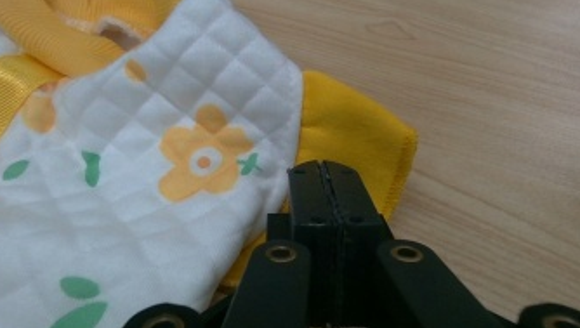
When you look at this picture and think about how far things are from the camera, which would you say is nearer, the spot at pixel (395, 209) or the spot at pixel (32, 280)? spot at pixel (32, 280)
Report the depth value at the spot at pixel (327, 150). Use inches. Number only. 3.9
What is the Euclidean distance between the spot at pixel (535, 202) and the spot at pixel (355, 157) in inches? Number only. 2.6
Looking at this photo, is the spot at pixel (294, 268) or the spot at pixel (355, 157) farther from where the picture was taken? spot at pixel (355, 157)
Determine whether the spot at pixel (379, 94) is located at a distance greater than 2.5 in from the camera. Yes or no? Yes.
